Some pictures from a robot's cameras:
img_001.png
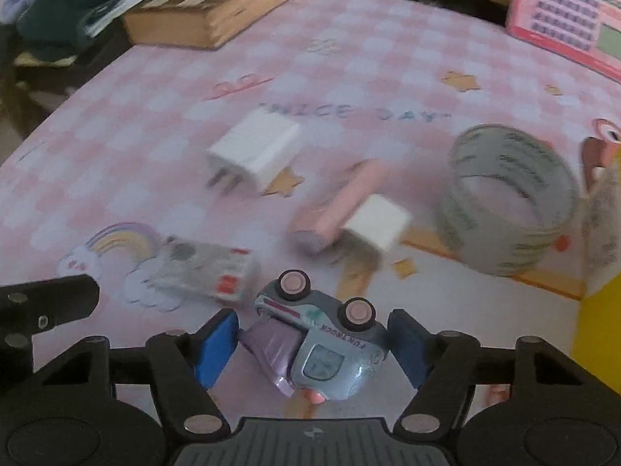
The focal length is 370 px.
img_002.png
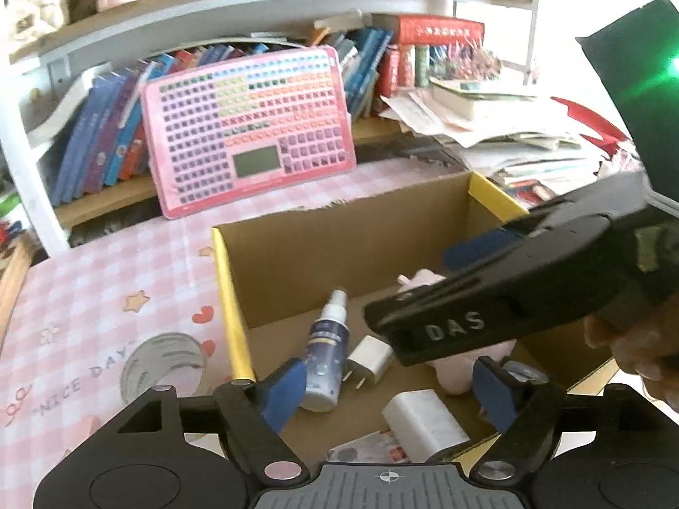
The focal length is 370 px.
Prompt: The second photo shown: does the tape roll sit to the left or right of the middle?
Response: left

